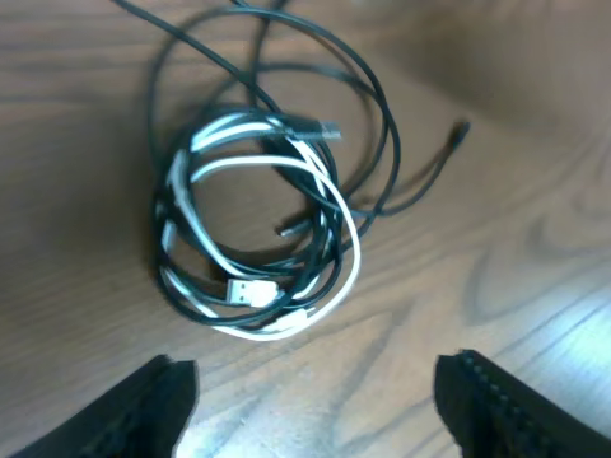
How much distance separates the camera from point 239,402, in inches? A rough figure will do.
roughly 8in
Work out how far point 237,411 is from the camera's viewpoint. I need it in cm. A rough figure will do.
roughly 21cm
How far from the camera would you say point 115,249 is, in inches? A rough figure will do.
roughly 8in
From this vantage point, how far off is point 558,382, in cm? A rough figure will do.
roughly 30cm
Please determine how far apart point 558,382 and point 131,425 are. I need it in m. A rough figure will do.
roughly 0.33m
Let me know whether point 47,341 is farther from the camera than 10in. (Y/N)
N
